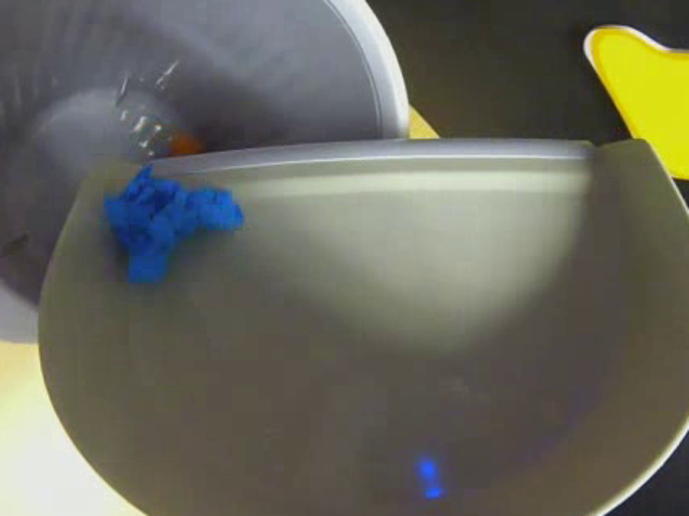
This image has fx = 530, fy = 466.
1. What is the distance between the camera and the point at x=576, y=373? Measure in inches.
Somewhere near 5.9 in.
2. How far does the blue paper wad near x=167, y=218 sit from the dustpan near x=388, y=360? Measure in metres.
Approximately 0.095 m.
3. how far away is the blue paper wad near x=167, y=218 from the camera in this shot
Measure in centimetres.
Close to 17.5 cm.
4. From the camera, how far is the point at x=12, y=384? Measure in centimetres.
35.9 cm, roughly.
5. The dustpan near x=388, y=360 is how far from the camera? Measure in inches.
Somewhere near 6.6 in.
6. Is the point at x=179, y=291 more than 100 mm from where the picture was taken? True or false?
True.
